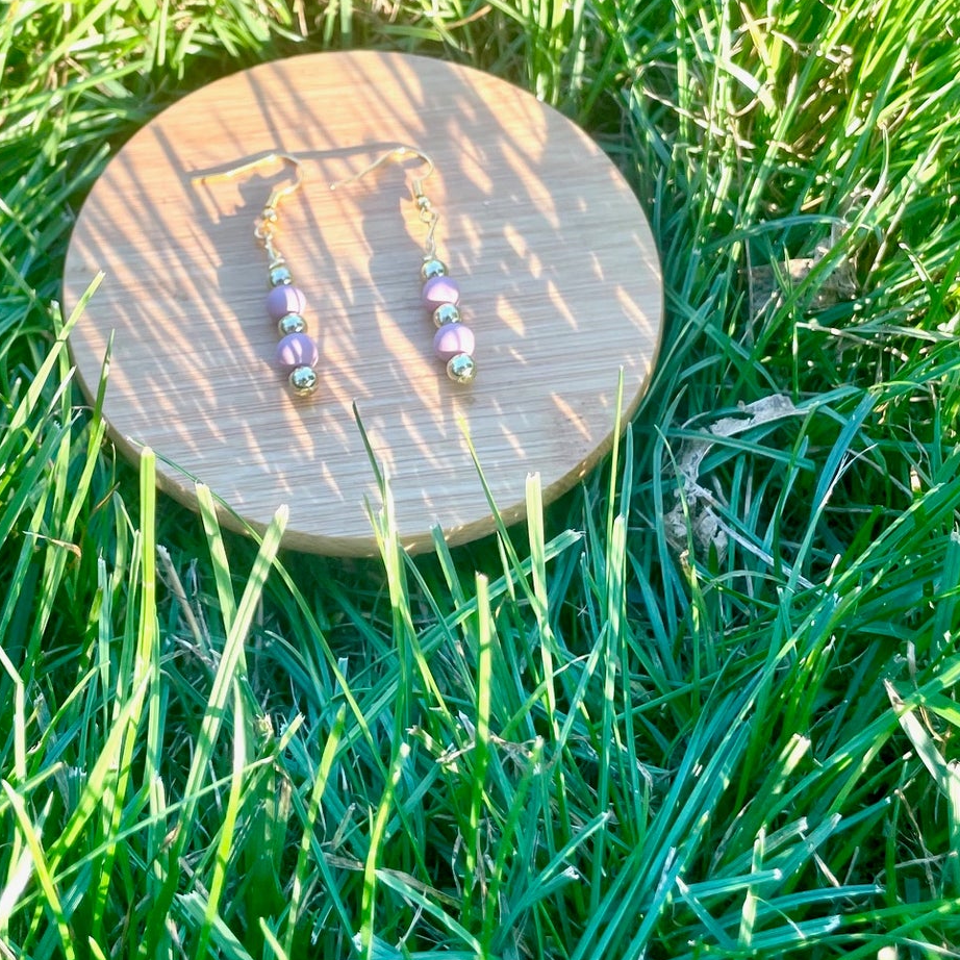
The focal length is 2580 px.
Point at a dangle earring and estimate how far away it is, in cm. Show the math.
Pixel: (281, 279)
Edges: (260, 154), (305, 396)
Apparent size = sqrt((305 - 260)**2 + (396 - 154)**2) = 246 px
True size ~ 4.1 cm
Distance = focal length * true size / apparent size = 2580 * 4.1 / 246 = 43.0 cm
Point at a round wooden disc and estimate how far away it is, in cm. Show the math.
Pixel: (363, 299)
Edges: (62, 287), (658, 305)
Apparent size = sqrt((658 - 62)**2 + (305 - 287)**2) = 596 px
True size ~ 10.1 cm
Distance = focal length * true size / apparent size = 2580 * 10.1 / 596 = 43.7 cm
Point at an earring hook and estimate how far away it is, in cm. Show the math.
Pixel: (271, 199)
Edges: (241, 160), (277, 259)
Apparent size = sqrt((277 - 241)**2 + (259 - 160)**2) = 105 px
True size ~ 1.8 cm
Distance = focal length * true size / apparent size = 2580 * 1.8 / 105 = 44.2 cm
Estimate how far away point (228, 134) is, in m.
0.462
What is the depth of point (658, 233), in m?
0.455
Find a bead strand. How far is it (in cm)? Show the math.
Pixel: (293, 331)
Edges: (275, 259), (307, 396)
Apparent size = sqrt((307 - 275)**2 + (396 - 259)**2) = 141 px
True size ~ 2.3 cm
Distance = focal length * true size / apparent size = 2580 * 2.3 / 141 = 42.1 cm
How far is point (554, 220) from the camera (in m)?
0.445
